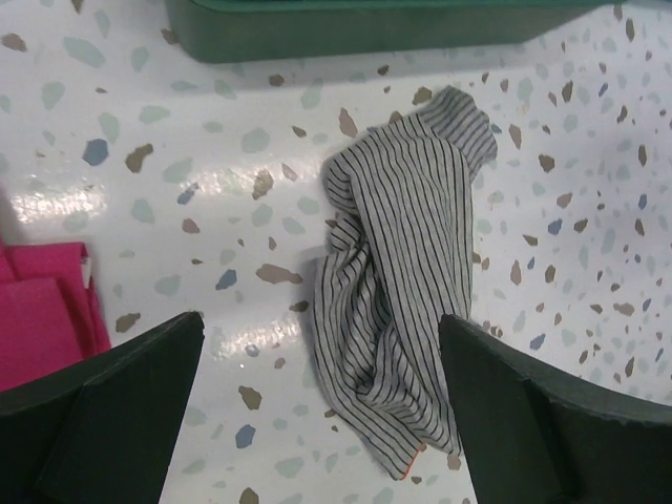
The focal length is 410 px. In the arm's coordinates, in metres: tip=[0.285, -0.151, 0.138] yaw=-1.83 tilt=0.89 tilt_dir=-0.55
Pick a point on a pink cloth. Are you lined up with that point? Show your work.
Pink cloth: pixel (53, 328)
Spot straight below the gripper: (261, 292)
Error right in the picture ≈ -0.109 m
Error up in the picture ≈ -0.013 m
Picture right, in the arm's axes = (cos(yaw), sin(yaw)) = (cos(-1.83), sin(-1.83)) = (-0.256, -0.967)
Picture up, in the arm's axes = (-sin(yaw), cos(yaw)) = (0.967, -0.256)
Move = error right · picture right + error up · picture up = -0.109 · (-0.256, -0.967) + (-0.013) · (0.967, -0.256) = (0.015, 0.109) m
Goal = tip + move = (0.285, -0.151) + (0.015, 0.109) = (0.300, -0.042) m
Length of the move = √(0.015² + 0.109²) = 0.110 m
Lined up (within 0.02 m)? 0.110 ≥ 0.02, so no
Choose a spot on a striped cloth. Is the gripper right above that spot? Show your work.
Striped cloth: pixel (395, 272)
Spot straight below the gripper: (261, 292)
Error right in the picture ≈ 0.079 m
Error up in the picture ≈ 0.014 m
Picture right, in the arm's axes = (cos(yaw), sin(yaw)) = (cos(-1.83), sin(-1.83)) = (-0.256, -0.967)
Picture up, in the arm's axes = (-sin(yaw), cos(yaw)) = (0.967, -0.256)
Move = error right · picture right + error up · picture up = 0.079 · (-0.256, -0.967) + 0.014 · (0.967, -0.256) = (-0.007, -0.080) m
Goal = tip + move = (0.285, -0.151) + (-0.007, -0.080) = (0.278, -0.231) m
Length of the move = √((-0.007)² + (-0.080)²) = 0.080 m
Lined up (within 0.02 m)? 0.080 ≥ 0.02, so no
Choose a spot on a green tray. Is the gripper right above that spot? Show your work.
Green tray: pixel (215, 30)
Spot straight below the gripper: (261, 292)
Error right in the picture ≈ -0.034 m
Error up in the picture ≈ 0.132 m
Picture right, in the arm's axes = (cos(yaw), sin(yaw)) = (cos(-1.83), sin(-1.83)) = (-0.256, -0.967)
Picture up, in the arm's axes = (-sin(yaw), cos(yaw)) = (0.967, -0.256)
Move = error right · picture right + error up · picture up = -0.034 · (-0.256, -0.967) + 0.132 · (0.967, -0.256) = (0.136, -0.001) m
Goal = tip + move = (0.285, -0.151) + (0.136, -0.001) = (0.421, -0.152) m
Length of the move = √(0.136² + (-0.001)²) = 0.136 m
Lined up (within 0.02 m)? 0.136 ≥ 0.02, so no
